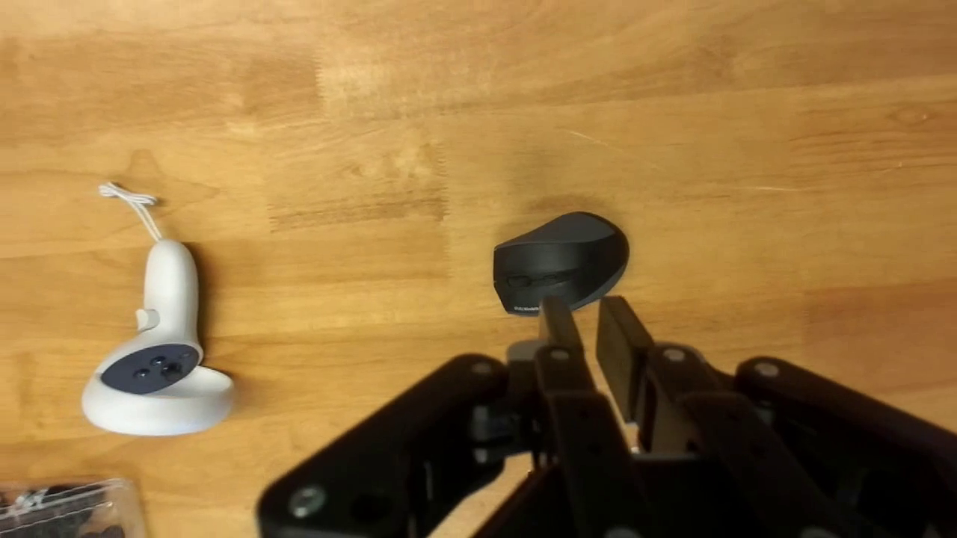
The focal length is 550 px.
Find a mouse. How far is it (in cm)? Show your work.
Pixel: (552, 264)
Edge pixels: (497, 293), (626, 238)
Span in the image = sqrt((626 - 497)**2 + (293 - 238)**2) = 140 px
Physical span ~ 10.3 cm
Depth = focal length * physical span / span in the image = 550 * 10.3 / 140 = 40.5 cm
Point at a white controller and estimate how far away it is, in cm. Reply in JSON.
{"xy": [171, 283], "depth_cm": 40.2}
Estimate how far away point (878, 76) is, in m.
0.396
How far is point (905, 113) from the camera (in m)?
0.402
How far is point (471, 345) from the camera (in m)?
0.443
